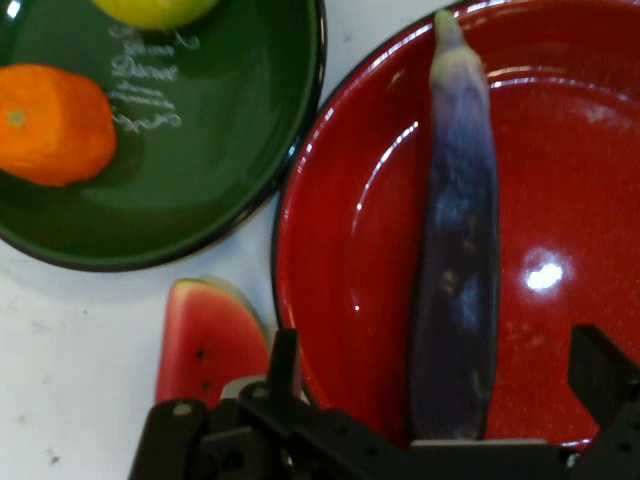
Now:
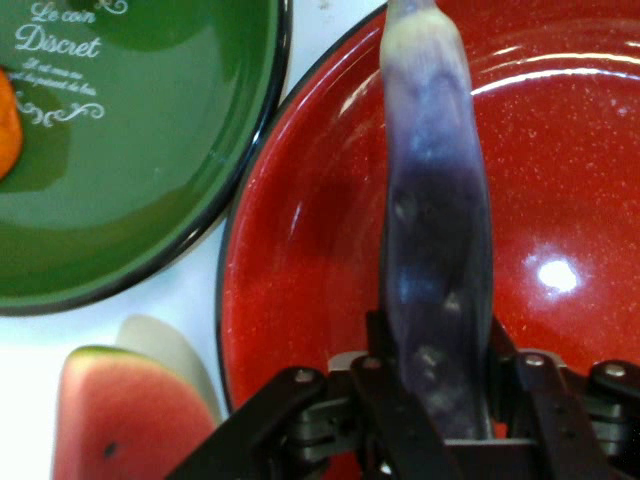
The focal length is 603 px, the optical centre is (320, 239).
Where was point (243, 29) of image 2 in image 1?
[288, 58]
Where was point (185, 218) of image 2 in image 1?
[248, 195]
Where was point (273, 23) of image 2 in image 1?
[314, 53]
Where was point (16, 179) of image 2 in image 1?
[111, 172]
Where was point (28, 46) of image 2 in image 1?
[121, 72]
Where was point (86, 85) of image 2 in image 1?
[167, 101]
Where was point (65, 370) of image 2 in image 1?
[171, 292]
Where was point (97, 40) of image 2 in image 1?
[176, 67]
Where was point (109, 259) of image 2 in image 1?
[186, 230]
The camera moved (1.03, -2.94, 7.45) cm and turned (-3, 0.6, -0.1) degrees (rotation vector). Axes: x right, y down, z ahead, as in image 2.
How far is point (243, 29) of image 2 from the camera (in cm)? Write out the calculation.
Same point in image 1: (288, 58)
Lens distortion: small
With the camera's turn undone = (288, 58) rotated by (3, -0.6, 0.1) degrees = (281, 23)
Disparity in x = 281 - 243 = 38 px
Pixels from centre = 281 - 320 = -39 px
Depth = (focal length * move right - pixels from centre * move ahead) / disparity = (603 * 1.03 - (-39) * 7.45) / 38 = (621.09 - (-290.55)) / 38 = 911.64 / 38 = 24.0 cm
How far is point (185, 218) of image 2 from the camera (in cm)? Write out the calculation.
Same point in image 1: (248, 195)
Lens distortion: small
With the camera's turn undone = (248, 195) rotated by (3, -0.6, 0.1) degrees = (241, 163)
Disparity in x = 241 - 185 = 56 px
Pixels from centre = 241 - 320 = -79 px
Depth = (focal length * move right - pixels from centre * move ahead) / disparity = (603 * 1.03 - (-79) * 7.45) / 56 = (621.09 - (-588.55)) / 56 = 1209.64 / 56 = 21.6 cm
